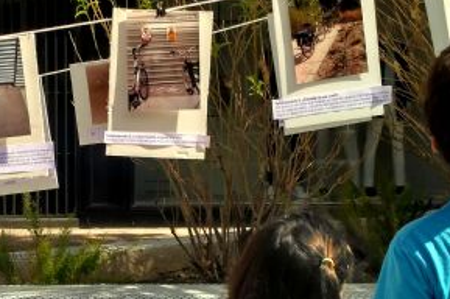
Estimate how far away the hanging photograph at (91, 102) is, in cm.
511.7
